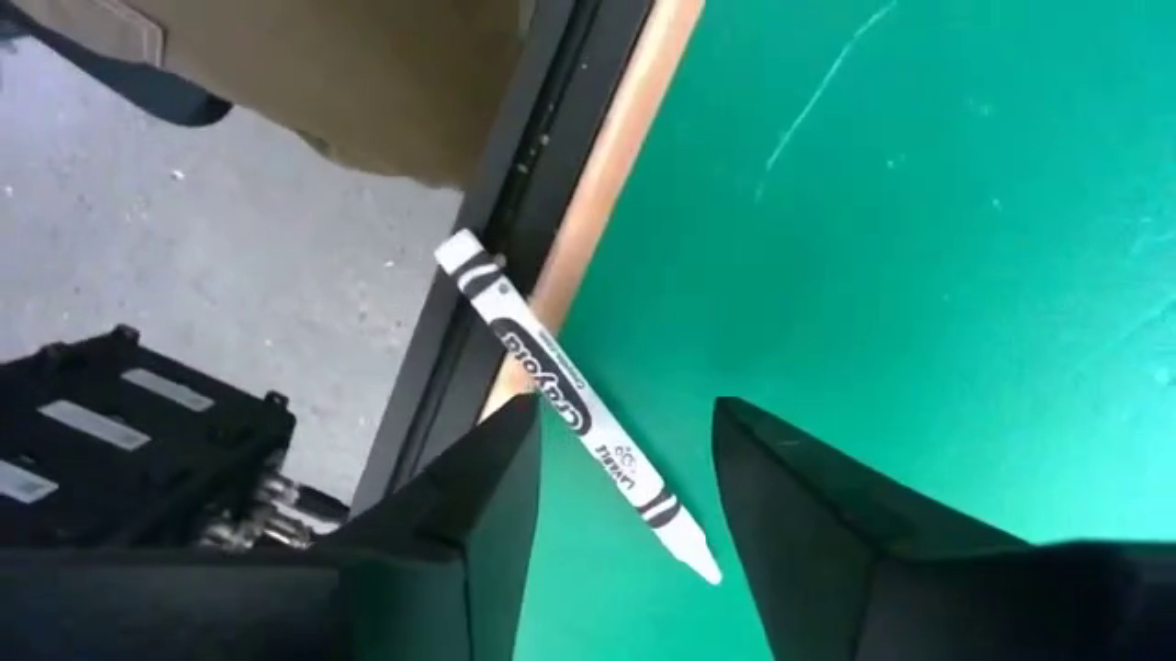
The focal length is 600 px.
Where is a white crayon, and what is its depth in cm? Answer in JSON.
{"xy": [463, 257], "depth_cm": 11.7}
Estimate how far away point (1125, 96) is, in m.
0.102
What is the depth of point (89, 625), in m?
0.034
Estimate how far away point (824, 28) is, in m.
0.104
